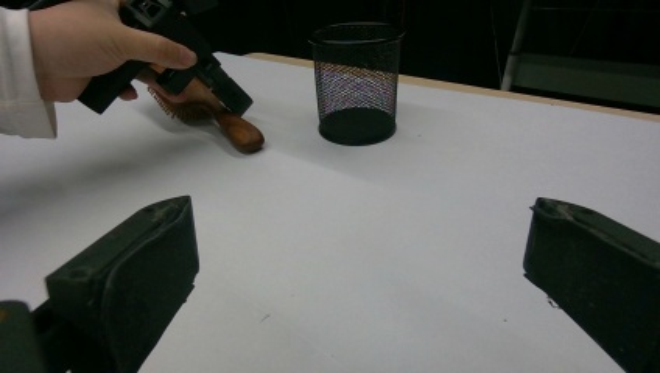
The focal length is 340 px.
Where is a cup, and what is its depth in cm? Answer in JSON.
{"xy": [357, 76], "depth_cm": 29.5}
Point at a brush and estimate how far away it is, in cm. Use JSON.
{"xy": [238, 132], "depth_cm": 33.3}
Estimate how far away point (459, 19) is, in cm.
165.4
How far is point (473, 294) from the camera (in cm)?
18.7
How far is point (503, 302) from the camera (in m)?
0.182
